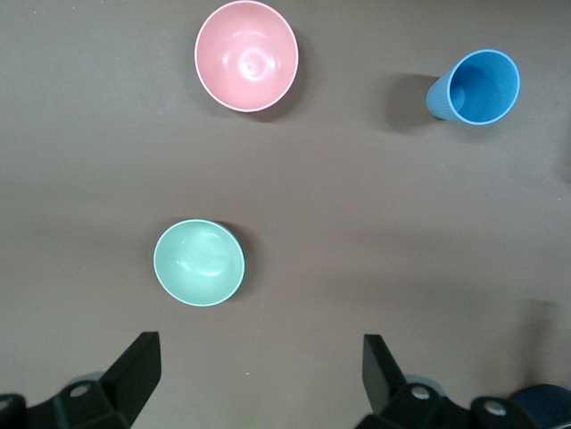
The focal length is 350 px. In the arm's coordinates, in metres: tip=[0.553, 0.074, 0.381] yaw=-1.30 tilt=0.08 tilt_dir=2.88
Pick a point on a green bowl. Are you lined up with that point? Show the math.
Green bowl: at (199, 256)
Going straight down, the gripper lands at: (288, 209)
Error right in the image ~ -0.143 m
Error up in the image ~ -0.075 m
Image right, in the arm's axes = (cos(yaw), sin(yaw)) = (cos(-1.30), sin(-1.30)) = (0.267, -0.964)
Image up, in the arm's axes = (-sin(yaw), cos(yaw)) = (0.964, 0.267)
Move = error right * image right + error up * image up = -0.143 * (0.267, -0.964) + (-0.075) * (0.964, 0.267) = (-0.110, 0.118) m
New position = tip + move = (0.553, 0.074) + (-0.110, 0.118) = (0.443, 0.192) m
Length of the move = sqrt((-0.110)**2 + 0.118**2) = 0.161 m
Lined up (within 0.02 m)? 0.161 >= 0.02, so no
